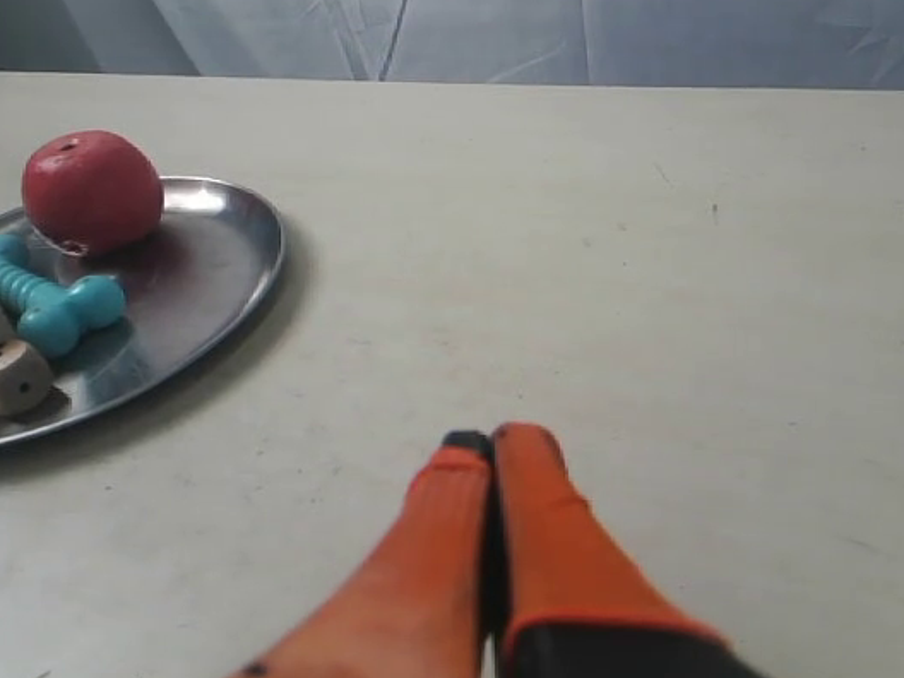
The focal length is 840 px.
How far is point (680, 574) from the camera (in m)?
0.320
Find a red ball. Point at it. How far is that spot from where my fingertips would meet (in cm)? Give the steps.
Where the fingertips would meet: pixel (494, 492), depth ≈ 12.0 cm
Red ball: pixel (91, 190), depth ≈ 52.8 cm
Ahead = object depth − fingertip depth = 52.8 − 12.0 = 40.8 cm
Right of the fingertips ≈ -25.2 cm
Down from the fingertips ≈ -8.0 cm
Distance = √(ahead² + right² + down²) = √(40.8² + (-25.2)² + (-8.0)²) = 48.6 cm
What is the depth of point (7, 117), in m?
0.810
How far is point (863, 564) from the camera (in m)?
0.315
